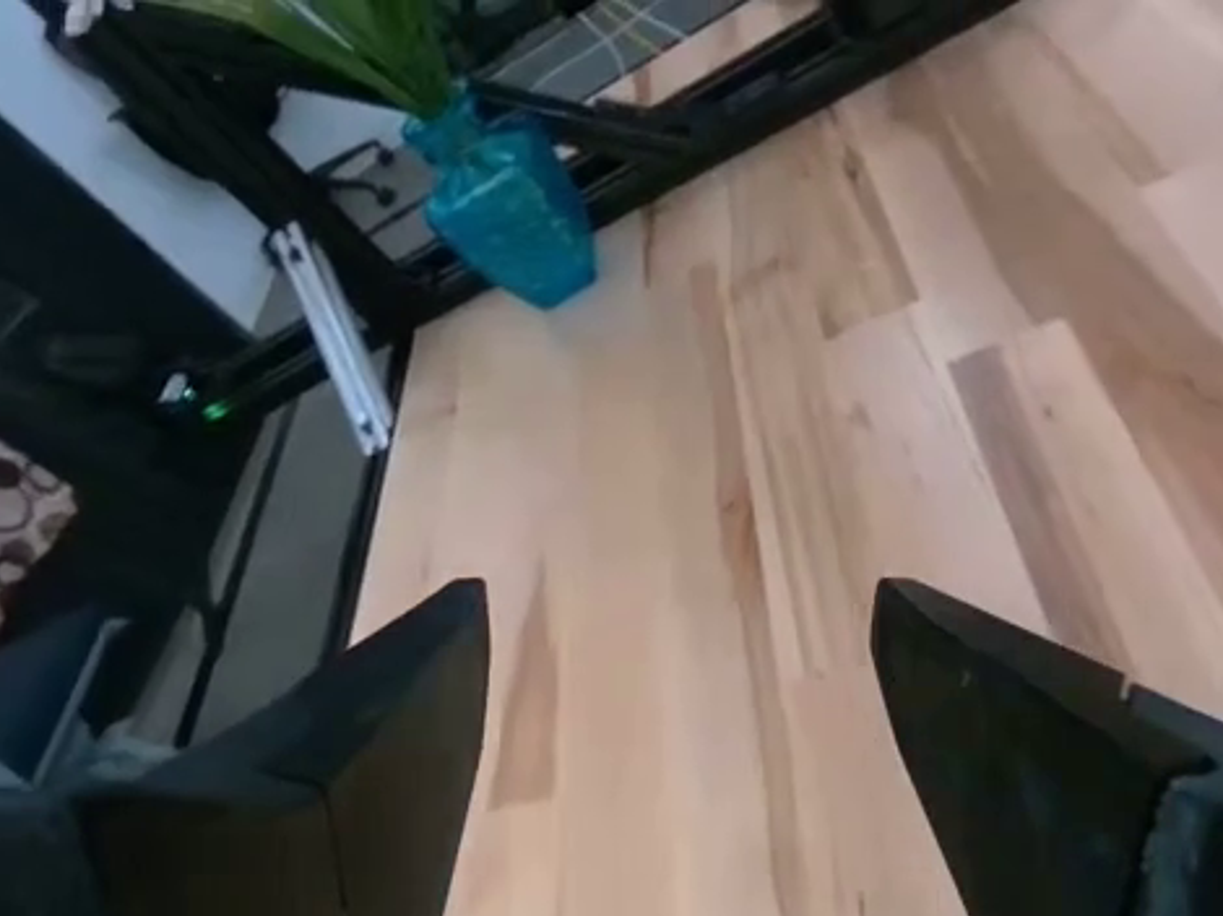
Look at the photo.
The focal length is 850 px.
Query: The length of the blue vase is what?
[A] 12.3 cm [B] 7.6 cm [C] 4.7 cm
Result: A
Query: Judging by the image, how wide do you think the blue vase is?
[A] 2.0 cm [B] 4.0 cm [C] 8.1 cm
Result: C
